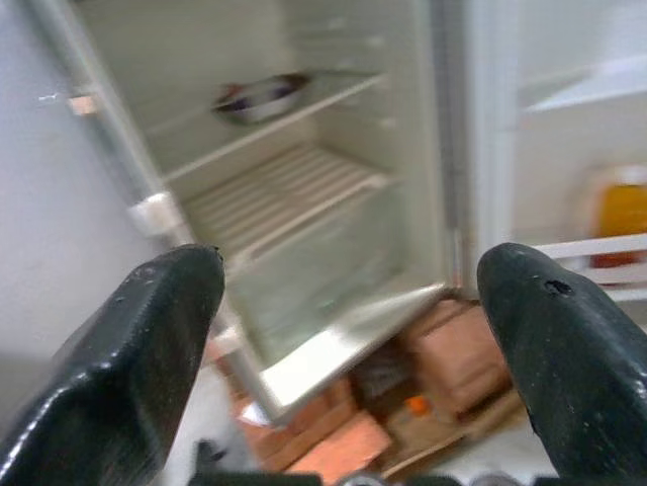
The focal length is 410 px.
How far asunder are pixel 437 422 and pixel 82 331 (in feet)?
3.047

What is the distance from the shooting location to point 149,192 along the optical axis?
430 millimetres

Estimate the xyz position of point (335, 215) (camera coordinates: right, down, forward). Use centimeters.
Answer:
(0.7, -4.2, 70.6)

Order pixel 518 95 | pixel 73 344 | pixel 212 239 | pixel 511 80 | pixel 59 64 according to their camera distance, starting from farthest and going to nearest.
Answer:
pixel 212 239
pixel 518 95
pixel 511 80
pixel 59 64
pixel 73 344

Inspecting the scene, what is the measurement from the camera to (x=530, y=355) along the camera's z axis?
0.079 meters

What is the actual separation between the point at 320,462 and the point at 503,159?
0.645 metres

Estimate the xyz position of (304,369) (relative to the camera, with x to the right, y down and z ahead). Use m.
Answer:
(-0.048, 0.238, 0.753)

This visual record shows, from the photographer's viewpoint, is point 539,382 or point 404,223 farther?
point 404,223

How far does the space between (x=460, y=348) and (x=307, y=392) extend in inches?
12.00

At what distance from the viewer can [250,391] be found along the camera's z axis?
64.4cm

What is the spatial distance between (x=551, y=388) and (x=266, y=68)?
86.0 cm

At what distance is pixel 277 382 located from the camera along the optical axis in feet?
2.416

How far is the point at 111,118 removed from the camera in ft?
1.266

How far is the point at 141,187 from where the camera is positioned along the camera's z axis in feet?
1.388

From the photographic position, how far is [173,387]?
0.073m

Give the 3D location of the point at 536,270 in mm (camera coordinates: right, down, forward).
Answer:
(40, 6, 81)

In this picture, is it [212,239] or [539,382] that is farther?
[212,239]

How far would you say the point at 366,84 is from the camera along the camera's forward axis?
2.132 ft

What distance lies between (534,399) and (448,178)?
0.636 metres

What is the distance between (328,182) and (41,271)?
0.615m

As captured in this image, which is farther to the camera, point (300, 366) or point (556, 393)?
point (300, 366)

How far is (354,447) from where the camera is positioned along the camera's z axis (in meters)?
0.804

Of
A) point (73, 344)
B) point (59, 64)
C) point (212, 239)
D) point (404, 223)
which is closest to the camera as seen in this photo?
point (73, 344)
